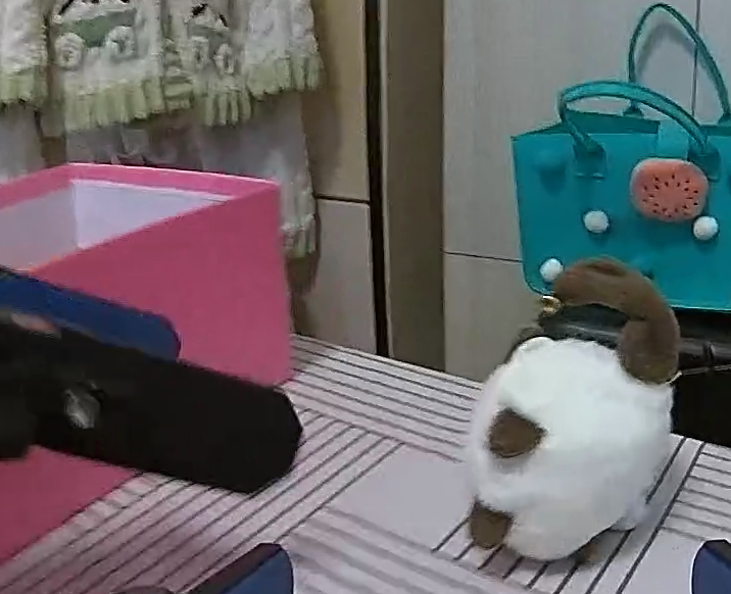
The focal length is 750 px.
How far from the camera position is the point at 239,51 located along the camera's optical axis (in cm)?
113.2

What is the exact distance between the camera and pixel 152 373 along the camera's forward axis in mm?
104

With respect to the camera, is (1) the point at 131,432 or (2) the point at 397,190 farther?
(2) the point at 397,190

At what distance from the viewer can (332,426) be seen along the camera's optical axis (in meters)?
0.37

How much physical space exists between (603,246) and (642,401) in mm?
612

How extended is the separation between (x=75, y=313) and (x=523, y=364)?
0.15 m

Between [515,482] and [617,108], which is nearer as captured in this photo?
[515,482]

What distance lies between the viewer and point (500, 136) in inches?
40.47

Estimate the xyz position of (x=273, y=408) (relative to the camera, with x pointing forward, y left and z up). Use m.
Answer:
(0.123, 0.015, -0.018)

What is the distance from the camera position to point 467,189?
107.6cm

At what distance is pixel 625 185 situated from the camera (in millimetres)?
783

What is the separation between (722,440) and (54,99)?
944mm

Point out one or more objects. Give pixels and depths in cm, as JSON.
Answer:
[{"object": "teal bag", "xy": [650, 212], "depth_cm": 75.4}, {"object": "white-and-brown plush toy", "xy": [572, 457], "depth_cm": 23.4}]

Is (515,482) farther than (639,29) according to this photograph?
No

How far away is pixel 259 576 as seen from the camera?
0.12 meters

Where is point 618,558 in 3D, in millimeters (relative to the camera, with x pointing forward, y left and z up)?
(262, -94, -98)

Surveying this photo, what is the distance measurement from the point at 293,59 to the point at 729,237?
69.7 centimetres

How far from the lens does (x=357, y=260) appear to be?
135.8 centimetres
